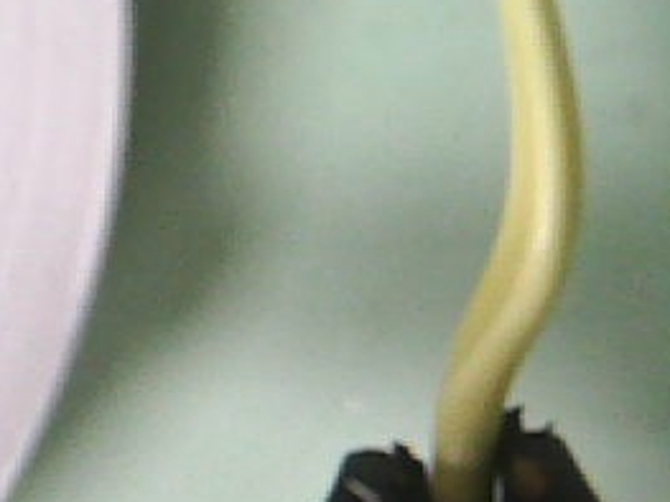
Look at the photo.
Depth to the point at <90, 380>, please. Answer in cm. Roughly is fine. 19 cm or so.
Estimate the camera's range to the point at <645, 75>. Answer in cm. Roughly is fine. Approximately 16 cm.
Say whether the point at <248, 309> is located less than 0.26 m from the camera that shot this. yep
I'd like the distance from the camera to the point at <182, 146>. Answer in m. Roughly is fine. Somewhere near 0.18 m.
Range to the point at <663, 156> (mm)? 164 mm.
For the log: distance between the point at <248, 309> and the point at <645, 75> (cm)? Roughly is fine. The distance is about 6 cm.
